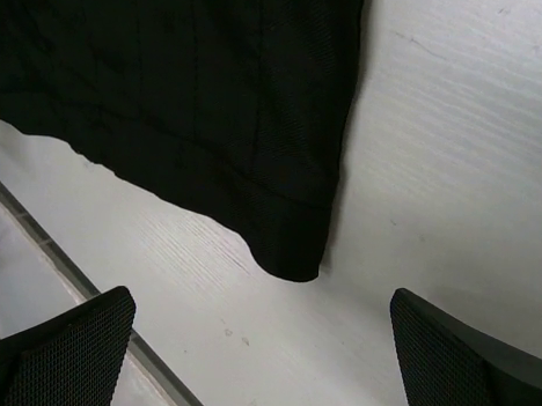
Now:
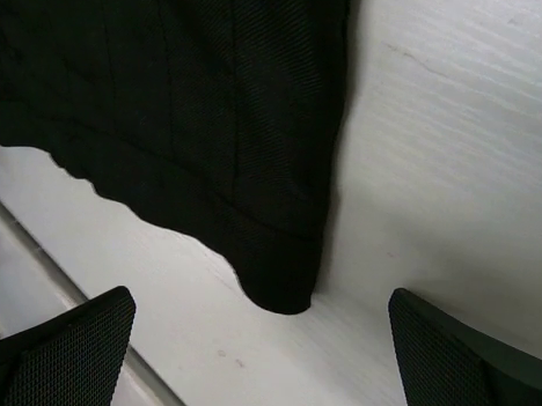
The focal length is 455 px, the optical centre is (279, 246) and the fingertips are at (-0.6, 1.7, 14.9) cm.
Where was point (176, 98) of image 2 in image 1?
[201, 83]
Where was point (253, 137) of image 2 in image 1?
[272, 115]
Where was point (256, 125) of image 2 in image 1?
[276, 104]
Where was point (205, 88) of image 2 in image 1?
[230, 72]
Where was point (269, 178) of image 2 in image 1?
[285, 153]
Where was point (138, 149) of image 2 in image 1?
[160, 132]
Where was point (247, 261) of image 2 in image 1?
[261, 232]
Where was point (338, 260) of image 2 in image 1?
[344, 241]
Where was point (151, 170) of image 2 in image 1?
[171, 151]
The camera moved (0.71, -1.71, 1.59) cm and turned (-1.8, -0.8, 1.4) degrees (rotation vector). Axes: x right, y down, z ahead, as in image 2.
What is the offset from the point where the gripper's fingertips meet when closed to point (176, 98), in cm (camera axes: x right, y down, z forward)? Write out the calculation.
Same point in image 1: (201, 83)
Lens distortion: small
With the camera's turn undone = (201, 83) rotated by (1.8, 0.8, -1.4) degrees = (202, 69)
Parallax in y = 69 − 98 = -29 px
Pixels from centre = 69 − 246 = -177 px
Depth = (focal length × move down − pixels from centre × move ahead) ÷ parallax = (455 × (-1.71) − (-177) × 1.59) ÷ (-29) = (-778.05 − (-281.43)) ÷ (-29) = -496.62 ÷ (-29) = 17.1 cm
Right of the camera = (x − centre x) × depth ÷ focal length = (176 − 279) × 17.1 ÷ 455 = -3.9 cm
Down from the camera = (y − centre y) × depth ÷ focal length = (98 − 246) × 17.1 ÷ 455 = -5.6 cm
Offset = (right, down, depth) − fingertips = (-3.9, -5.6, 17.1) − (-0.6, 1.7, 14.9) = (-3.3, -7.3, 2.2) cm
If I closed now, would that point be between the fingertips? no
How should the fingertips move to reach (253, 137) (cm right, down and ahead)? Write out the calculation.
Same point in image 1: (272, 115)
Lens distortion: small
With the camera's turn undone = (272, 115) rotated by (1.8, 0.8, -1.4) degrees = (275, 100)
Parallax in y = 100 − 137 = -37 px
Pixels from centre = 100 − 246 = -146 px
Depth = (focal length × move down − pixels from centre × move ahead) ÷ parallax = (455 × (-1.71) − (-146) × 1.59) ÷ (-37) = (-778.05 − (-232.14)) ÷ (-37) = -545.91 ÷ (-37) = 14.8 cm
Right of the camera = (x − centre x) × depth ÷ focal length = (253 − 279) × 14.8 ÷ 455 = -0.8 cm
Down from the camera = (y − centre y) × depth ÷ focal length = (137 − 246) × 14.8 ÷ 455 = -3.5 cm
Offset = (right, down, depth) − fingertips = (-0.8, -3.5, 14.8) − (-0.6, 1.7, 14.9) = (-0.2, -5.2, -0.1) cm
If I closed now, would that point be between the fingertips? no
